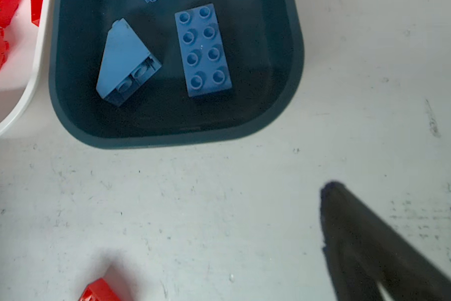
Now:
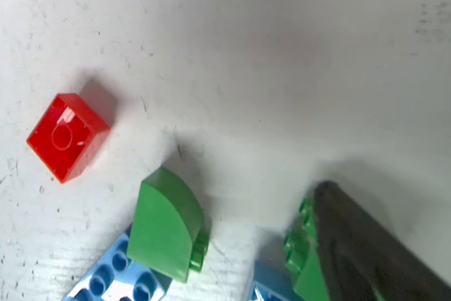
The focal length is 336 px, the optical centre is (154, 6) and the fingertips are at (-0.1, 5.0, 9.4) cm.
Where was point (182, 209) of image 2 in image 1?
out of view
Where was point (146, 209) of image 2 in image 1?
out of view
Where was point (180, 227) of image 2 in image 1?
out of view
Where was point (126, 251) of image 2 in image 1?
out of view
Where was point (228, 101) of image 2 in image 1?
[240, 290]
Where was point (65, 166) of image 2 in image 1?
out of view
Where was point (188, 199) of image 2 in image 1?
out of view
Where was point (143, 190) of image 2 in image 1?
out of view
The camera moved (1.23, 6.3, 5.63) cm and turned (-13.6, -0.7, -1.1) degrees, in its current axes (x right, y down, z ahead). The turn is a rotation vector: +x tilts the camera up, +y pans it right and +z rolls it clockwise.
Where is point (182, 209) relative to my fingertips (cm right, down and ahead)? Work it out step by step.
In image 1: out of view, so can't triangulate
Depth by eye ~ 15.5 cm
Right of the camera ~ 1.3 cm
Down from the camera ~ 8.8 cm
Offset = (right, down, depth) - fingertips = (1.3, 8.8, 15.5) - (-0.1, 5.0, 9.4) = (1.4, 3.8, 6.1) cm
Would the fingertips close on that exact spot? no
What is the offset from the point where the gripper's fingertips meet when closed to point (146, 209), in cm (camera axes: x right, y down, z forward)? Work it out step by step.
In image 1: out of view, so can't triangulate
Depth by eye ~ 15.3 cm
Right of the camera ~ -0.3 cm
Down from the camera ~ 8.6 cm
Offset = (right, down, depth) - fingertips = (-0.3, 8.6, 15.3) - (-0.1, 5.0, 9.4) = (-0.2, 3.6, 5.9) cm
Would the fingertips close on that exact spot? no
